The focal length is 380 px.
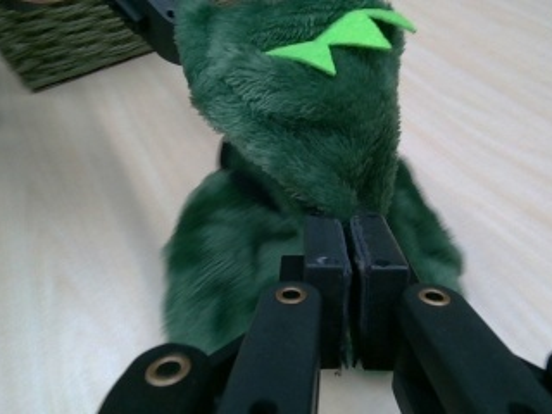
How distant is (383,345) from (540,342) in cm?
15.3

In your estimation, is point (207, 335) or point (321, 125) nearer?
point (321, 125)

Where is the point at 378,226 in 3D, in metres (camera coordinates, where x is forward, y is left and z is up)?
(0.089, -0.025, -0.005)

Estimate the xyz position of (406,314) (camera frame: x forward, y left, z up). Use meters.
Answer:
(0.065, -0.023, -0.019)

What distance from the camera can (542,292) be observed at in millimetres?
189

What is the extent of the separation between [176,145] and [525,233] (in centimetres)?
23.8

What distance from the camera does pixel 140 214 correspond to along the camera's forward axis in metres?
0.246

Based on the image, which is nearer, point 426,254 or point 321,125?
point 321,125

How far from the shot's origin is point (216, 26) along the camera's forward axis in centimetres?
11.8

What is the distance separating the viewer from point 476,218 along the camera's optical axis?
0.719ft

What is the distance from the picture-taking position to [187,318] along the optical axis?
142 mm

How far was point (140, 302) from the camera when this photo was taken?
8.27 inches

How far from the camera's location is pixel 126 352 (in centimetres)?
19.4

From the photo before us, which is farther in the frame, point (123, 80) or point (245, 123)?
point (123, 80)

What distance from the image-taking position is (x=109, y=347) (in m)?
0.197

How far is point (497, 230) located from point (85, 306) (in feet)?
0.783

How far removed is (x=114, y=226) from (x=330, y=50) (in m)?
0.197
